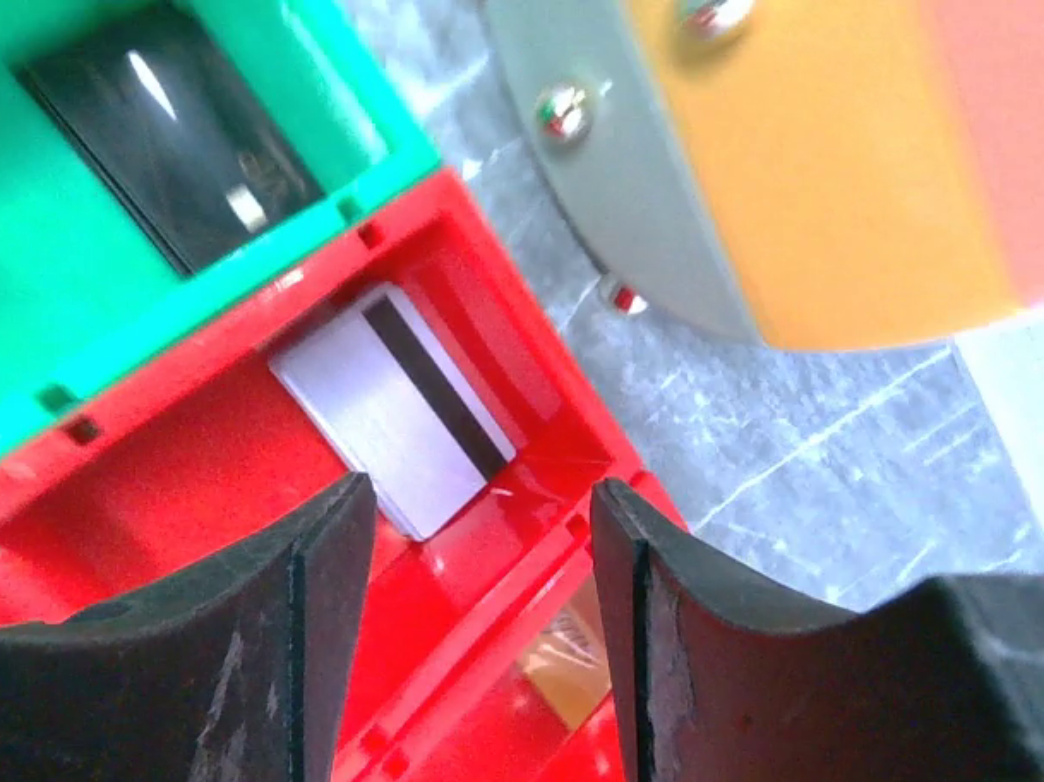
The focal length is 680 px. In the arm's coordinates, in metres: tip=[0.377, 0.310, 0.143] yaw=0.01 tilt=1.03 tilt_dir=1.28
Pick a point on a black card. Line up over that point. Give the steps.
Black card: at (146, 98)
Going straight down, the gripper lands at: (361, 471)
Offset right in the image ≈ -0.079 m
Offset up in the image ≈ 0.125 m
Image right, in the arm's axes = (cos(yaw), sin(yaw)) = (cos(0.01), sin(0.01)) = (1.000, 0.010)
Image up, in the arm's axes = (-sin(yaw), cos(yaw)) = (-0.010, 1.000)
Move = offset right * image right + offset up * image up = -0.079 * (1.000, 0.010) + 0.125 * (-0.010, 1.000) = (-0.080, 0.124) m
New position = tip + move = (0.377, 0.310) + (-0.080, 0.124) = (0.297, 0.434) m
Distance to move = sqrt((-0.080)^2 + 0.124^2) = 0.148 m
Lined up before moving (within 0.02 m)? 0.148 >= 0.02, so no
